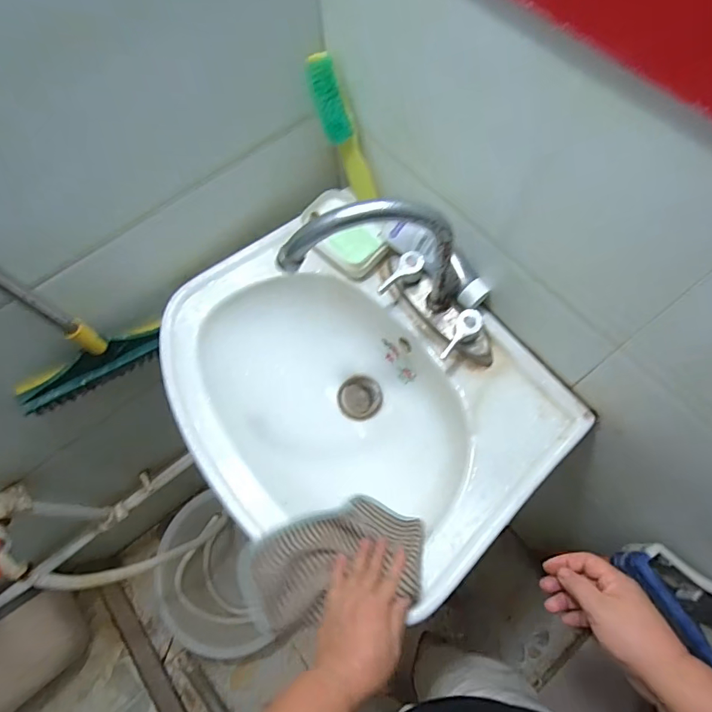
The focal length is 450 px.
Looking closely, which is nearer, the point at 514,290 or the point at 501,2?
the point at 501,2

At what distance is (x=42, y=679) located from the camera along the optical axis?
91.8 centimetres

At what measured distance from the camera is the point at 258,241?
0.624 m

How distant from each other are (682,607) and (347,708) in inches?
16.39

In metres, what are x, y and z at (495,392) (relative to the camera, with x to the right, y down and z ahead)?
(0.167, 0.044, 0.538)

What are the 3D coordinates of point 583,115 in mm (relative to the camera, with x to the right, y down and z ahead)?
(151, -160, 298)

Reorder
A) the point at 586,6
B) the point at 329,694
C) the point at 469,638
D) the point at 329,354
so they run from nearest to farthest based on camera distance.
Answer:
the point at 586,6, the point at 329,694, the point at 329,354, the point at 469,638

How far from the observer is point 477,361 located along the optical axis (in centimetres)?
54.2

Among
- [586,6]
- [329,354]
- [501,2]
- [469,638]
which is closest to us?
[586,6]

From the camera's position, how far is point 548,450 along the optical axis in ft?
1.654

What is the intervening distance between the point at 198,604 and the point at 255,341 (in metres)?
0.784

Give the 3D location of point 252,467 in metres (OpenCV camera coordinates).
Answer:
(-0.134, 0.144, 0.579)

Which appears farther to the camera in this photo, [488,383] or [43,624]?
[43,624]

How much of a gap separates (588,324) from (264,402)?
409 millimetres

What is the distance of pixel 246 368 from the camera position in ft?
2.022

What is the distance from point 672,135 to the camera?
10.26 inches

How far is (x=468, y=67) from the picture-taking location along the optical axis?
0.360 m

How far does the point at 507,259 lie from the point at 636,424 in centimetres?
21.3

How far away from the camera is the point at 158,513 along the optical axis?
4.019ft

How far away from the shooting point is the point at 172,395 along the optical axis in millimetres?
555

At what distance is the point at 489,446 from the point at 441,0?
42.6 cm

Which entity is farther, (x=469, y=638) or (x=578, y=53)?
(x=469, y=638)

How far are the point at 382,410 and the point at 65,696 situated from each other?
96.8 cm
